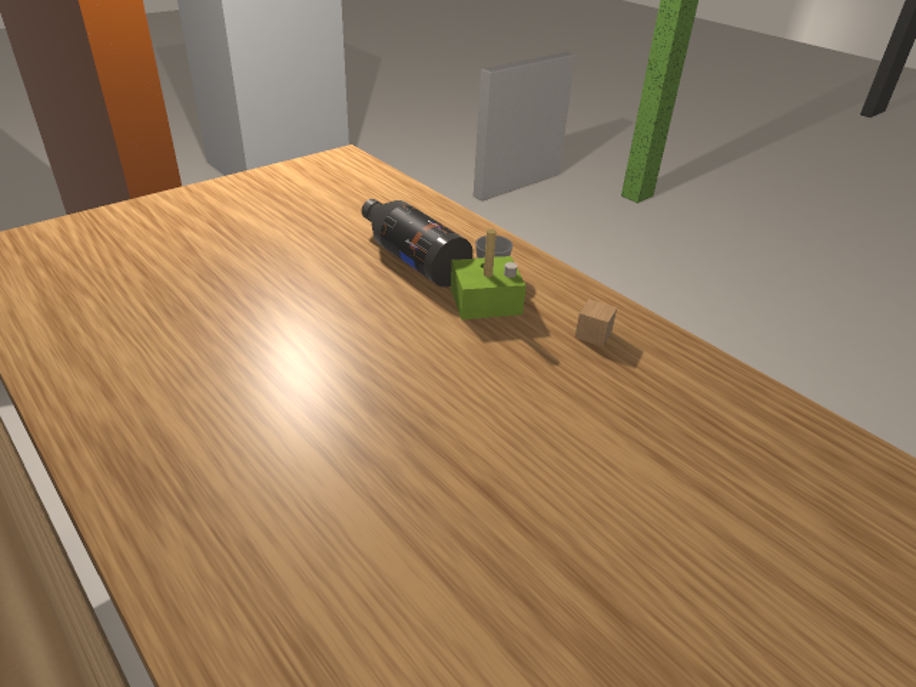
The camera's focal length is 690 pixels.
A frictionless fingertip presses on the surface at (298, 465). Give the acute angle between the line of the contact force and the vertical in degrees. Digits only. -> 0
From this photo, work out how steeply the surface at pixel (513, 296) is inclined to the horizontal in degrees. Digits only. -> 90
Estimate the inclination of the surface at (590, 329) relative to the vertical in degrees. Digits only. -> 0
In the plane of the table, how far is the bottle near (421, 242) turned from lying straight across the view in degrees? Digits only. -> 50
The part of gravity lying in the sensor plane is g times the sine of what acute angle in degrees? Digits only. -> 53
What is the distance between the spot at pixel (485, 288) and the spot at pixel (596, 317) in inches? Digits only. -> 5.1
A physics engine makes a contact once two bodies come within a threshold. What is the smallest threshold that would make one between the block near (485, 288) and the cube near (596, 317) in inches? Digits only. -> 2.8
